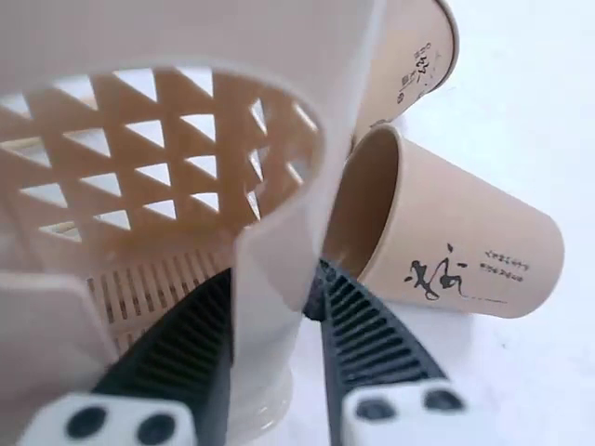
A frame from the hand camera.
The actual distance between the spot at (506, 21) and the spot at (448, 116) is close to 12.7 centimeters.
Seen from the camera, the spot at (506, 21) lies further off than the spot at (494, 136) by about 6.2 centimeters.
Going straight from the spot at (544, 177) to the spot at (169, 373) covers 25.6 centimeters.
